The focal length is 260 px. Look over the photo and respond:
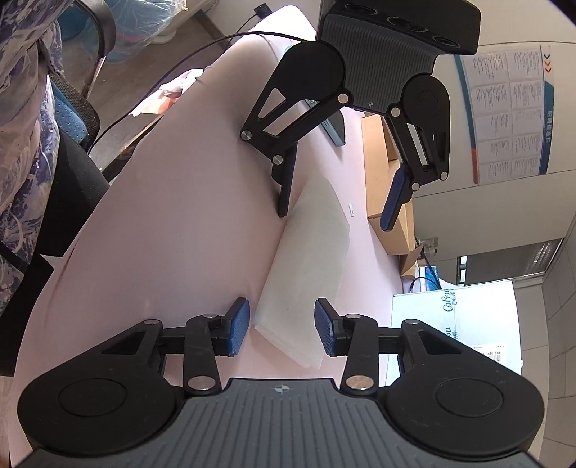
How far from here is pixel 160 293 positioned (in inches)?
4.71

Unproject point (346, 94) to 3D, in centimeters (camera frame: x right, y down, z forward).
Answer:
(4.5, -9.8, 15.7)

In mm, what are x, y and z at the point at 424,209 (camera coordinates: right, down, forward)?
(1345, -288, 2215)

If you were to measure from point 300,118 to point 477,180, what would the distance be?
2.295 meters

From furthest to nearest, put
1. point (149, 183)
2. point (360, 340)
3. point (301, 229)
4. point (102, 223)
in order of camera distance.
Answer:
point (301, 229)
point (149, 183)
point (102, 223)
point (360, 340)

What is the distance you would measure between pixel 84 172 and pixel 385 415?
38.5 centimetres

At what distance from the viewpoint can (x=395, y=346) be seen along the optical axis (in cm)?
8.7

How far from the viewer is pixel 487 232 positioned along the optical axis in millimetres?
2208

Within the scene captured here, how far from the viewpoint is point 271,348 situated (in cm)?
18.0

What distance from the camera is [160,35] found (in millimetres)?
895

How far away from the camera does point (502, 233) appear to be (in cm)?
215.1

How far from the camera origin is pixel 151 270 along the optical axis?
0.118m

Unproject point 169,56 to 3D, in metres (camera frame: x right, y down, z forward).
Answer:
(-0.540, -0.904, 1.006)

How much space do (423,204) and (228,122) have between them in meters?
2.404

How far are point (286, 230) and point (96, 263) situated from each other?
5.88 inches

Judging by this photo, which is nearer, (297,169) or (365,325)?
(365,325)

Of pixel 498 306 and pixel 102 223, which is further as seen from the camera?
pixel 498 306

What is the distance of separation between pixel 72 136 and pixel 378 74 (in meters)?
0.410

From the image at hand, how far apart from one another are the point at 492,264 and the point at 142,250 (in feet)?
12.887

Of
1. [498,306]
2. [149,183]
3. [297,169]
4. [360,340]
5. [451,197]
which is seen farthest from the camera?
[451,197]

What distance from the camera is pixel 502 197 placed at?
5.820ft

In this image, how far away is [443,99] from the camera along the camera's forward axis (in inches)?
5.92

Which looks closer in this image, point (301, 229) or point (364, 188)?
point (301, 229)
